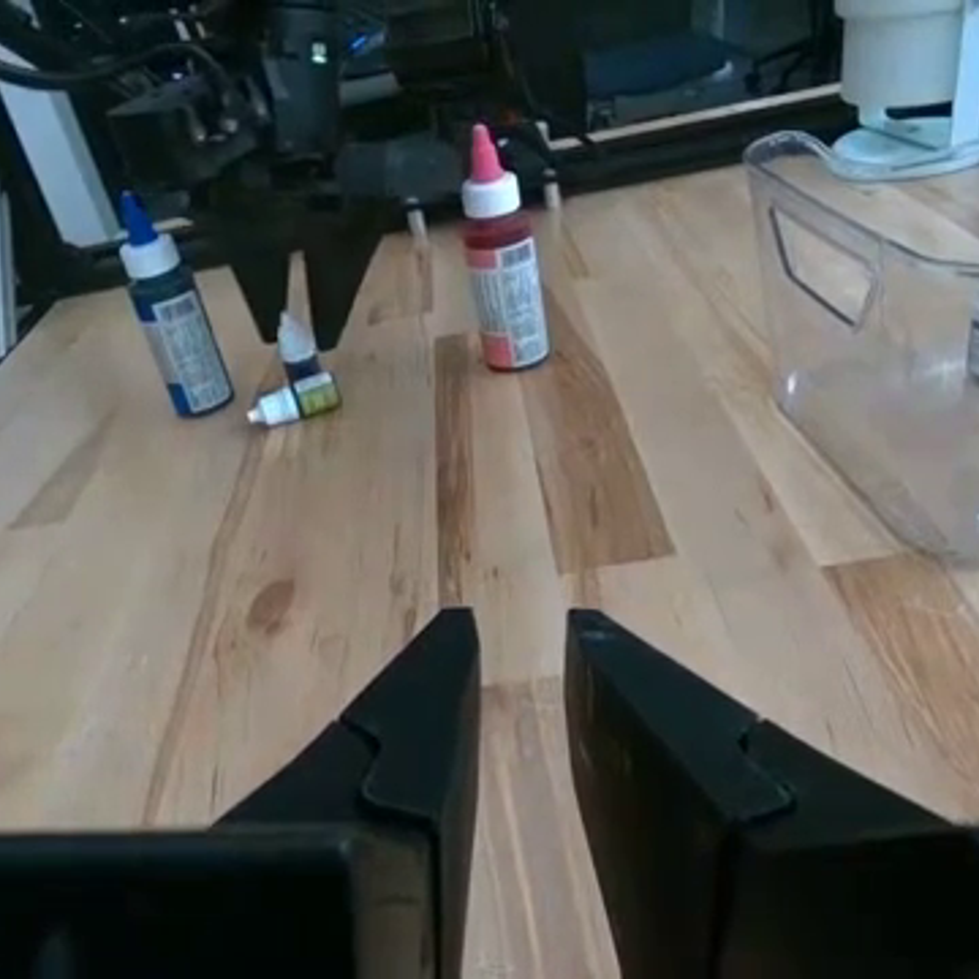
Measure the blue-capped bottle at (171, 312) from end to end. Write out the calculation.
Real size ~ 12.0 cm
Opposite edges: (124, 193), (210, 411)
Size in the image = sqrt((210 - 124)**2 + (411 - 193)**2) = 234 px
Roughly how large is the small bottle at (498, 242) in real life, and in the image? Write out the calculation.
Real size ~ 12.1 cm
Opposite edges: (477, 126), (522, 369)
Size in the image = sqrt((522 - 477)**2 + (369 - 126)**2) = 247 px
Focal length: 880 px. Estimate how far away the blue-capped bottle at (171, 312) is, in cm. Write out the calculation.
Depth = focal length * real size / size in the image = 880 * 12.0 / 234 = 45.1 cm
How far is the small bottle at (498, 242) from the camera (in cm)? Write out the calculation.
Depth = focal length * real size / size in the image = 880 * 12.1 / 247 = 43.1 cm
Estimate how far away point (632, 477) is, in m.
0.364
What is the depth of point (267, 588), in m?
0.350
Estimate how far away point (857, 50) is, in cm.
58.0
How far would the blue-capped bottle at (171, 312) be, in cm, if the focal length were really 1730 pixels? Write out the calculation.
Depth = focal length * real size / size in the image = 1730 * 12.0 / 234 = 88.7 cm
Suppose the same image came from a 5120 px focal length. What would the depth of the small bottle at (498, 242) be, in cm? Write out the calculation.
Depth = focal length * real size / size in the image = 5120 * 12.1 / 247 = 250.8 cm
